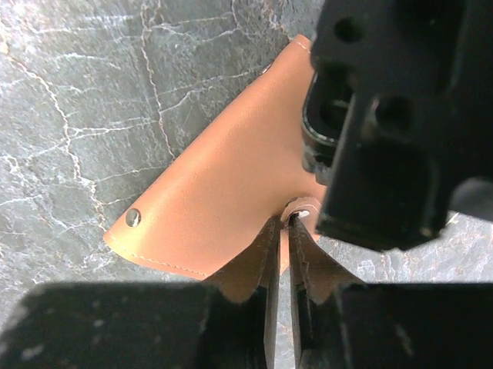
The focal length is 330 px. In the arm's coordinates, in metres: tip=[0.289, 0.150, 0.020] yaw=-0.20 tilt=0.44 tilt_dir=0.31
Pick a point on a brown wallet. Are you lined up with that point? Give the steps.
Brown wallet: at (236, 181)
Spot straight below the gripper: (277, 213)
Offset right in the picture ≈ -0.017 m
Offset up in the picture ≈ 0.023 m
Picture right, in the arm's axes = (cos(yaw), sin(yaw)) = (cos(-0.20), sin(-0.20)) = (0.980, -0.199)
Picture up, in the arm's axes = (-sin(yaw), cos(yaw)) = (0.199, 0.980)
Move = offset right · picture right + offset up · picture up = -0.017 · (0.980, -0.199) + 0.023 · (0.199, 0.980) = (-0.012, 0.026) m
Goal = tip + move = (0.289, 0.150) + (-0.012, 0.026) = (0.277, 0.176) m
Distance to move = √((-0.012)² + 0.026²) = 0.029 m
Lined up (within 0.02 m)? 0.029 ≥ 0.02, so no
